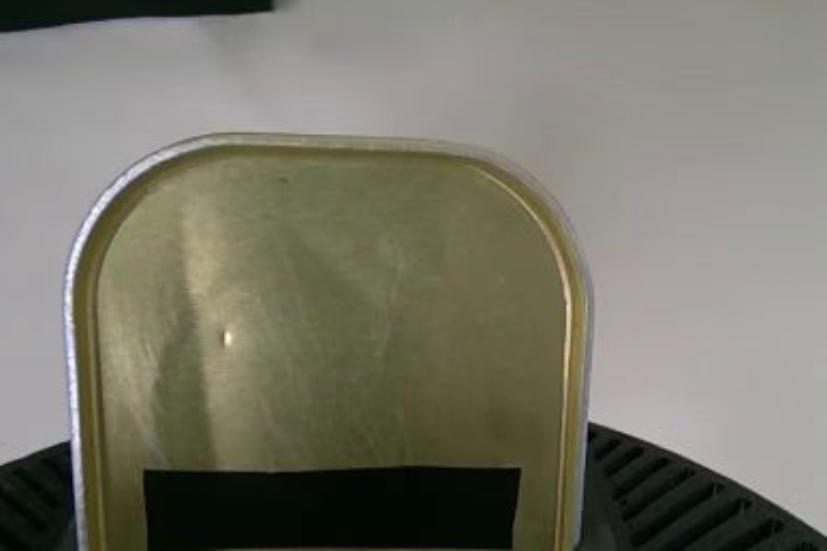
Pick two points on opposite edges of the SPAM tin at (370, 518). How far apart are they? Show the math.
Real size ≈ 5.4 cm
Opposite edges: (77, 518), (580, 518)
Size in pixels = 580 - 77 = 503 px
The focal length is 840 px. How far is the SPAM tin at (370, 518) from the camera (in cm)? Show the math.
Distance = focal length × real size / size in pixels = 840 × 5.4 / 503 = 9.0 cm
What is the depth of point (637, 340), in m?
0.299
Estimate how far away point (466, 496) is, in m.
0.094
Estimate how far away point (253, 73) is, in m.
0.291
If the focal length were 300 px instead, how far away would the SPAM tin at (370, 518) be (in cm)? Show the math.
Distance = focal length × real size / size in pixels = 300 × 5.4 / 503 = 3.2 cm
